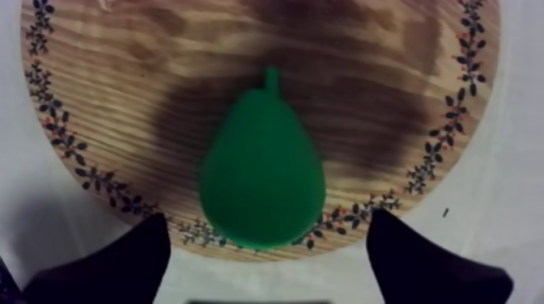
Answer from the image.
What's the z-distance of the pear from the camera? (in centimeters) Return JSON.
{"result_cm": 13.8}
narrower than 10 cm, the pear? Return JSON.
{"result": true}
